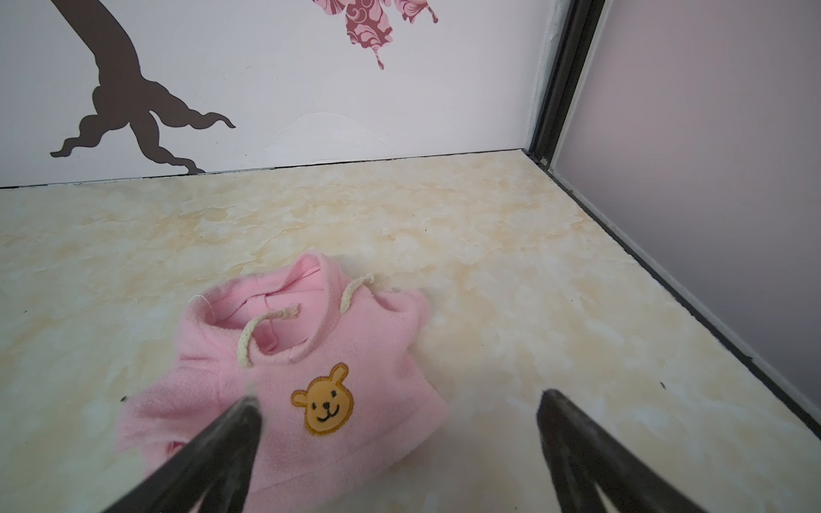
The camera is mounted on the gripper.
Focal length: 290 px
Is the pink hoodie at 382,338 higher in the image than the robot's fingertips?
Yes.

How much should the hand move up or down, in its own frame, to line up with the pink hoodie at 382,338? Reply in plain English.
In the end effector's frame, the vertical correction needed to align with the pink hoodie at 382,338 is 2.6 inches down.

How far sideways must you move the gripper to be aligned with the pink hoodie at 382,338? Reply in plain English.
The side-to-side move that centers the gripper on the pink hoodie at 382,338 is 0.4 inches left.

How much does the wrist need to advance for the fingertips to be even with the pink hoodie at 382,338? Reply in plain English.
The along-axis distance from the fingertips to the pink hoodie at 382,338 works out to 3.9 inches.

